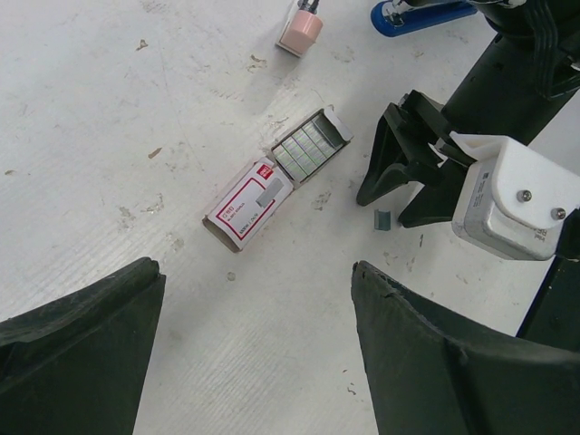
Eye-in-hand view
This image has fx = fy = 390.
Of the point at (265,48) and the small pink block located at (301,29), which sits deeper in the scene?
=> the point at (265,48)
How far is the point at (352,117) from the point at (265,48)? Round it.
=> 10 cm
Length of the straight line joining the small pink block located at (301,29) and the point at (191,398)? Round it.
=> 27 cm
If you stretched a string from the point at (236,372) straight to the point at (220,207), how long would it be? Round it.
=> 12 cm
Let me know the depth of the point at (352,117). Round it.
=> 37 cm
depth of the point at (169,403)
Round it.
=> 26 cm
